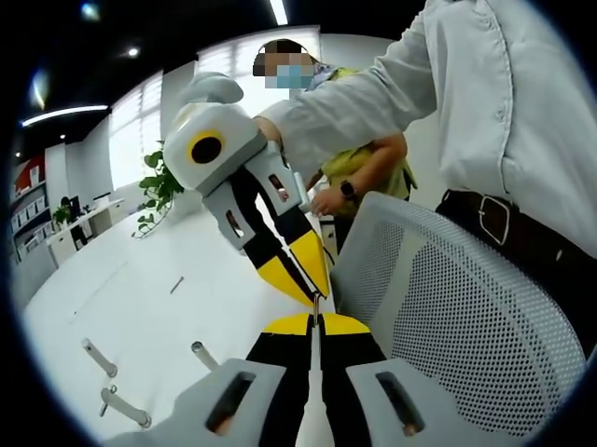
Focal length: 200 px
If you measured straight from pixel column 300, row 180 to pixel column 253, row 112 with a ruler, what would you get? Roughly is fine.
240 centimetres.

Would you say pixel column 148, row 271 is behind pixel column 300, row 180, depth-wise, from the camera's view? (Y/N)
Y.

Can you tell if pixel column 354, row 315 is more than 10 centimetres away from the camera? (Y/N)
Y.

